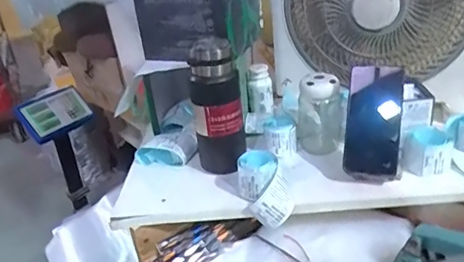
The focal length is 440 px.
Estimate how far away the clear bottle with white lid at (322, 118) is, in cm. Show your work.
Edges: (320, 72), (320, 155)
Physical size ≈ 14.3 cm
Size in pixels = 155 - 72 = 83 px
Depth = focal length × physical size / size in pixels = 440 × 14.3 / 83 = 75.8 cm
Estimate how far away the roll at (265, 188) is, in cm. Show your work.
Edges: (248, 150), (278, 227)
Physical size ≈ 12.4 cm
Size in pixels = √((278 - 248)² + (227 - 150)²) = 83 px
Depth = focal length × physical size / size in pixels = 440 × 12.4 / 83 = 65.7 cm
